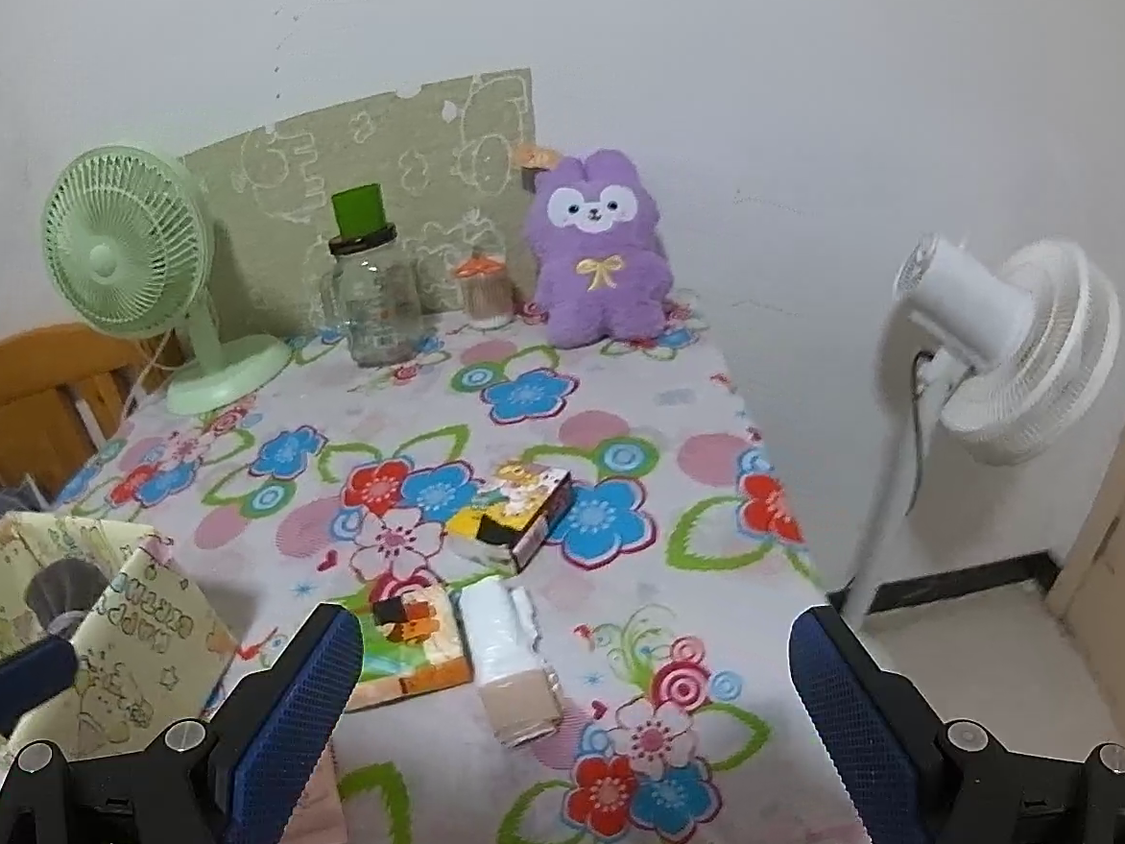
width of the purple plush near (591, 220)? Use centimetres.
12.7 centimetres.

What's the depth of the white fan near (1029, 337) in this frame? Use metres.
0.494 metres.

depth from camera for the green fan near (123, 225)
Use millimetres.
411 millimetres.

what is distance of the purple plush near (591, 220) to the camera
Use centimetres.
55.7 centimetres.

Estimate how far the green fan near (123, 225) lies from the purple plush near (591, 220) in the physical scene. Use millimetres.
470 millimetres.

